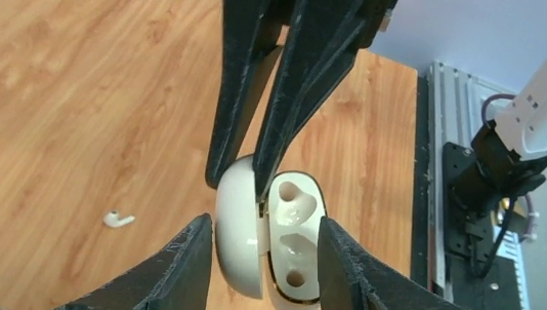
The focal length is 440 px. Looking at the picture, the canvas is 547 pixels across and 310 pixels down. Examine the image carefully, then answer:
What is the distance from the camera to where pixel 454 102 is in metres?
0.785

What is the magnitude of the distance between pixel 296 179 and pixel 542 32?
783mm

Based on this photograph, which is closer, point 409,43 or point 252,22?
point 252,22

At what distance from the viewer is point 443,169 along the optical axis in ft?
2.166

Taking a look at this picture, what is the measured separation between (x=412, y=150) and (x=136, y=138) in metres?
0.402

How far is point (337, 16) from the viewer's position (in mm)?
132

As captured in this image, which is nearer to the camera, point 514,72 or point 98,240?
point 98,240

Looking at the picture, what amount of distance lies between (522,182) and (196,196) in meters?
0.392

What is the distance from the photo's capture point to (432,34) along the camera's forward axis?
81.0cm

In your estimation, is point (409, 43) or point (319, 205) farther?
point (409, 43)

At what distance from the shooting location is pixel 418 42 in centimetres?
82.7

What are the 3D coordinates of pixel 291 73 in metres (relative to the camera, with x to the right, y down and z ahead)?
(0.005, -0.025, 0.140)

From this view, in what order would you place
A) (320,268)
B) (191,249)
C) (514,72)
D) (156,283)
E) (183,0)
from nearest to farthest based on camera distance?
1. (156,283)
2. (191,249)
3. (320,268)
4. (183,0)
5. (514,72)

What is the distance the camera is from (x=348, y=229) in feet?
1.822

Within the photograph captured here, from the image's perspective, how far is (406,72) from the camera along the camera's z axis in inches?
31.36

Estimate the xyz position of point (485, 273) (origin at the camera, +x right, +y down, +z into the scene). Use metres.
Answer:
(0.270, 0.152, 0.562)

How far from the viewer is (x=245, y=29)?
5.40 inches

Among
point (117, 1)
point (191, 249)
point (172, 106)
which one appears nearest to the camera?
point (191, 249)

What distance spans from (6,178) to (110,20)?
0.985ft

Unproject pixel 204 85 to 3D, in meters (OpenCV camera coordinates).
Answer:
(-0.099, -0.098, 0.637)

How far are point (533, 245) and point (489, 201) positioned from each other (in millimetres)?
110

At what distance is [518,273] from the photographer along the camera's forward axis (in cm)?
58.5

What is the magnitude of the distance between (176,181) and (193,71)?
19.4cm
